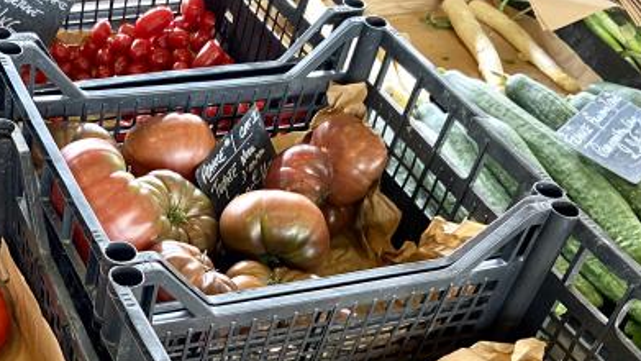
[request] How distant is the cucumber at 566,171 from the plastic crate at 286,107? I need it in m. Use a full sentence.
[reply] The actual distance between the plastic crate at 286,107 and the cucumber at 566,171 is close to 0.34 m.
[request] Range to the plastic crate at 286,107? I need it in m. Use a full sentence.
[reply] The picture puts the plastic crate at 286,107 at a depth of 1.28 m.
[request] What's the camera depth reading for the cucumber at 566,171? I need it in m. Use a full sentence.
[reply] Measured from the camera, the cucumber at 566,171 is 1.42 m away.
